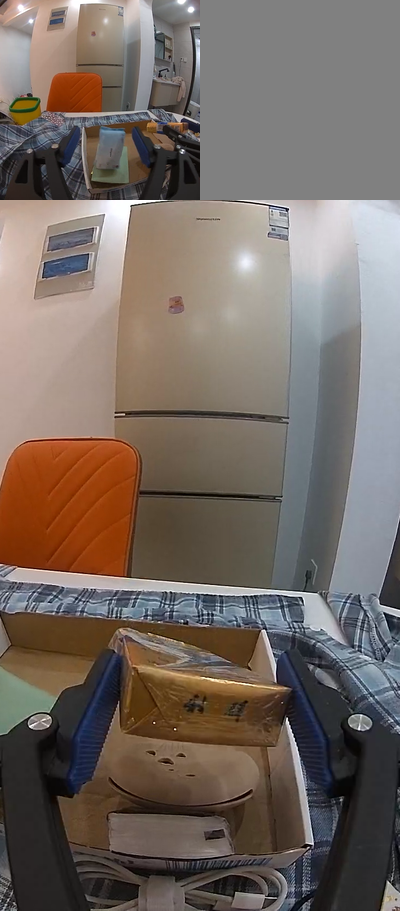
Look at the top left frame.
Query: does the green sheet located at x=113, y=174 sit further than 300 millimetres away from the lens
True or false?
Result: false
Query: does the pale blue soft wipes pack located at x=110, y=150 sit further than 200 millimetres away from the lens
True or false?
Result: false
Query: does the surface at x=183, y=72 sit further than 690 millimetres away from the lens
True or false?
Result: true
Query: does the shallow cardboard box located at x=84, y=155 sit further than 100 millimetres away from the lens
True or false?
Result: true
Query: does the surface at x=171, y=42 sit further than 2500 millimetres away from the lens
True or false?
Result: false
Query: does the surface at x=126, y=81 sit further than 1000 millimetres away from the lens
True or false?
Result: true
